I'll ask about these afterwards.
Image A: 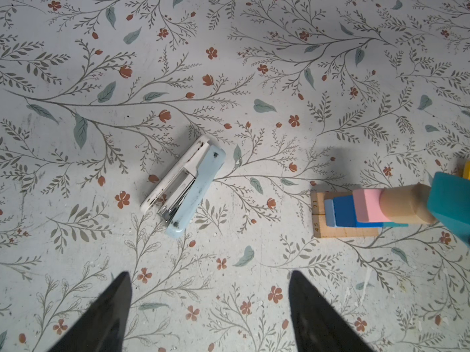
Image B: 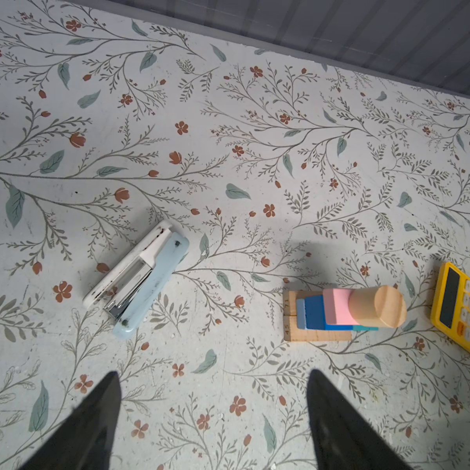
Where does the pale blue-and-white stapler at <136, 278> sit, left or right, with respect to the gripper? left
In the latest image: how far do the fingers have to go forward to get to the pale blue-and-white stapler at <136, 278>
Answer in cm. around 13.7 centimeters
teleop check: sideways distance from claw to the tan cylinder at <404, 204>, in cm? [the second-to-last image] 16.5 centimeters right
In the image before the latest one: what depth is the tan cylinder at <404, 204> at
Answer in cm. around 18.6 centimeters
